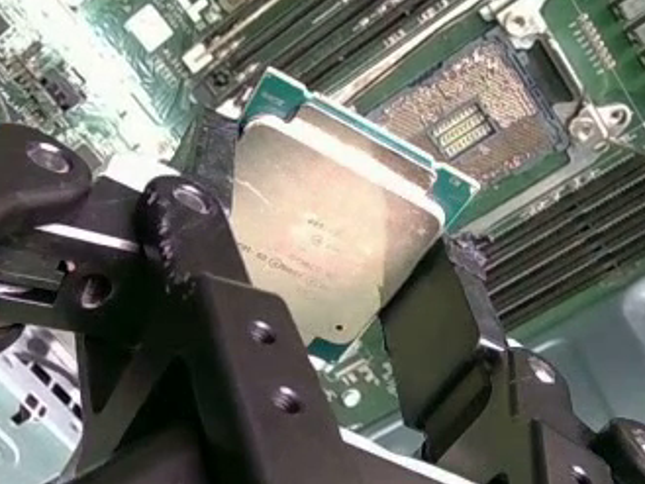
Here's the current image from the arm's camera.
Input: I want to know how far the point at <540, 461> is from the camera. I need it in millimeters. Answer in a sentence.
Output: The point at <540, 461> sits about 99 millimetres away.
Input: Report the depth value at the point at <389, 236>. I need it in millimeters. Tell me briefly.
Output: Approximately 152 millimetres.
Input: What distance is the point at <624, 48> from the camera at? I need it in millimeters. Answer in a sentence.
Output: The depth is 271 millimetres.
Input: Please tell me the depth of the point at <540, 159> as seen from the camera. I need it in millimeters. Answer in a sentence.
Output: It's about 287 millimetres away.
